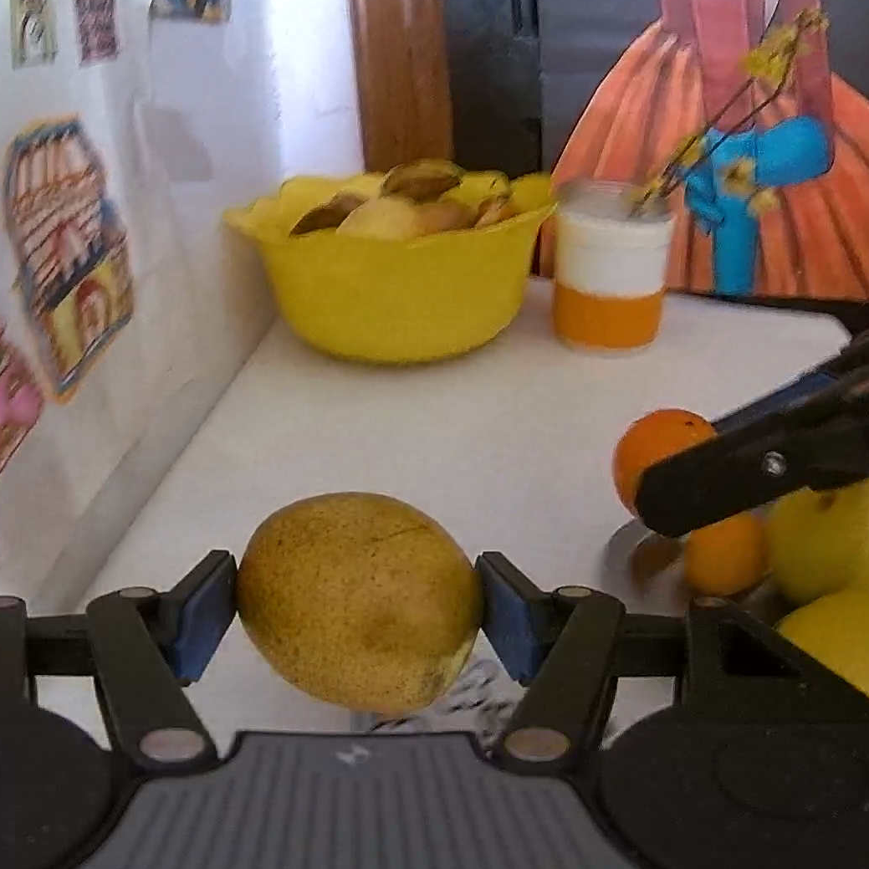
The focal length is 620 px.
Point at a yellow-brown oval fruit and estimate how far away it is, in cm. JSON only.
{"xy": [360, 602], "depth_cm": 12.7}
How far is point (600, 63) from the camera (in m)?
0.588
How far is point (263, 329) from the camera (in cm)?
44.4
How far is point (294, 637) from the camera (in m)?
0.130
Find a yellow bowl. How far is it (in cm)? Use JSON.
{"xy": [435, 296], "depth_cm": 34.3}
